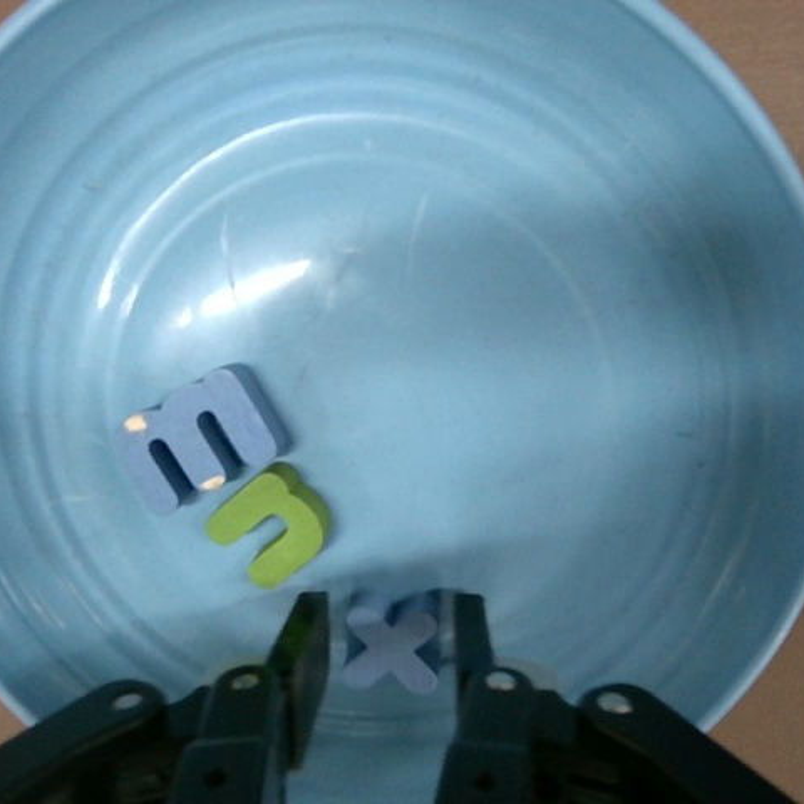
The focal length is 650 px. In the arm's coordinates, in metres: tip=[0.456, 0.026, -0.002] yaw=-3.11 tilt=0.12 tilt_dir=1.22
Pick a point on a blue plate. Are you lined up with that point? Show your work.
Blue plate: pixel (508, 250)
Spot straight below the gripper: (388, 654)
Offset right in the image ≈ 0.030 m
Offset up in the image ≈ 0.098 m
Image right, in the arm's axes = (cos(yaw), sin(yaw)) = (cos(-3.11), sin(-3.11)) = (-1.000, -0.032)
Image up, in the arm's axes = (-sin(yaw), cos(yaw)) = (0.032, -1.000)
Move = offset right × image right + offset up × image up = 0.030 × (-1.000, -0.032) + 0.098 × (0.032, -1.000) = (-0.027, -0.099) m
Target = tip + move = (0.456, 0.026) + (-0.027, -0.099) = (0.429, -0.073) m
Distance to move = √((-0.027)² + (-0.099)²) = 0.103 m
Lined up (within 0.02 m)? 0.103 ≥ 0.02, so no
